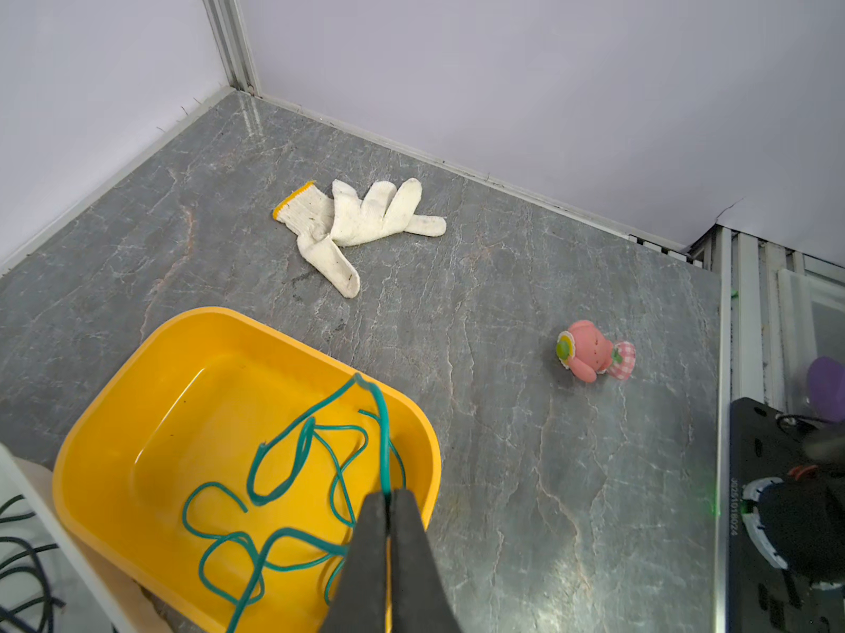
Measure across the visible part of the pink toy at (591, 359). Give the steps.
Real size: about 4.1 cm
Opposite edges: (581, 379), (604, 337)
Apparent size = sqrt((604 - 581)^2 + (379 - 337)^2) = 48 px
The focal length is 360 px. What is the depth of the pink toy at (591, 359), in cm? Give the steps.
Depth = focal length * real size / apparent size = 360 * 4.1 / 48 = 30.7 cm
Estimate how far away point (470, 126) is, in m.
0.484
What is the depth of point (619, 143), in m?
0.425
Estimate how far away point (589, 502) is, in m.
0.292
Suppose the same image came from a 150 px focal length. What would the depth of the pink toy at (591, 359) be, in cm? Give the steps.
Depth = focal length * real size / apparent size = 150 * 4.1 / 48 = 12.8 cm
